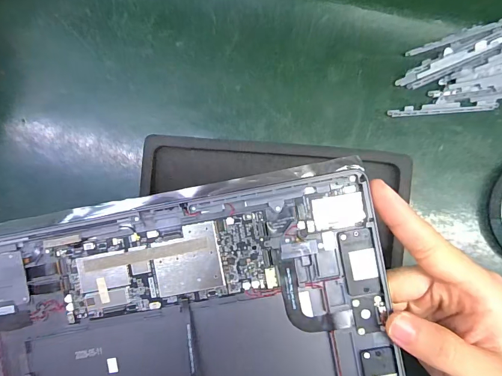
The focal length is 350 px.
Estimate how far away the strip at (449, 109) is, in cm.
32.2
